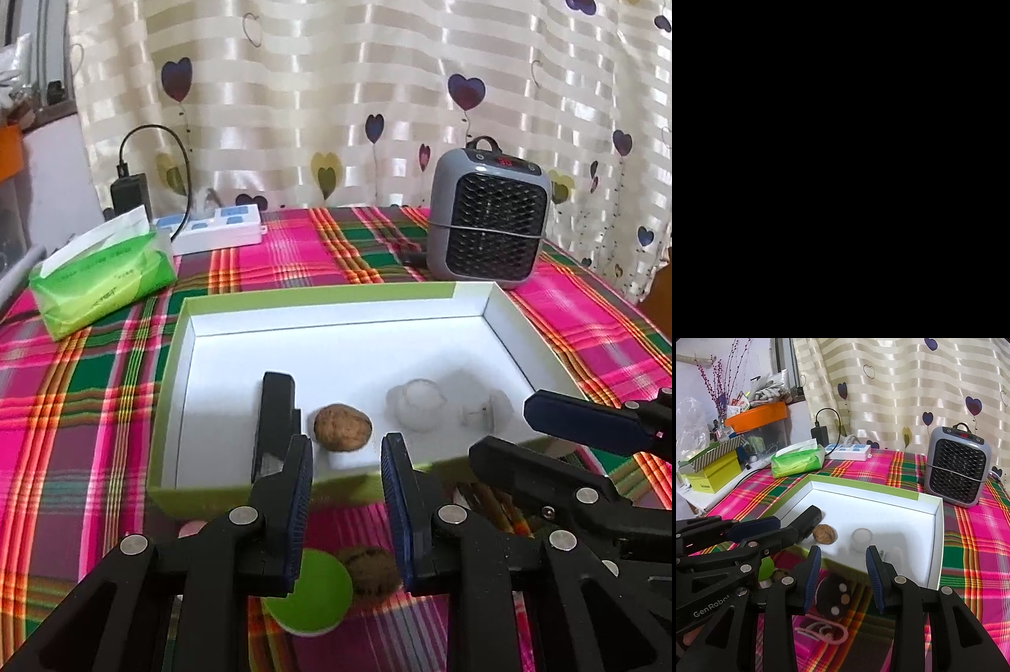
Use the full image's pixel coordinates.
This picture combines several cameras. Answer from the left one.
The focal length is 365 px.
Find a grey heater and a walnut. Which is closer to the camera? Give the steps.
Grey heater: pixel (488, 215), depth ≈ 29.2 cm
Walnut: pixel (343, 427), depth ≈ 18.1 cm
Compare the depths: 18.1 < 29.2
Closer: walnut
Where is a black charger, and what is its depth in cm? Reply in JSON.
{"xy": [130, 190], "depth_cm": 32.6}
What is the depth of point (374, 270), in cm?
35.0
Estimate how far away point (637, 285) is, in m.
0.716
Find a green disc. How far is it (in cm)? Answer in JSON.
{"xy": [314, 592], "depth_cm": 11.2}
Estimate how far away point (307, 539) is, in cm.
15.6
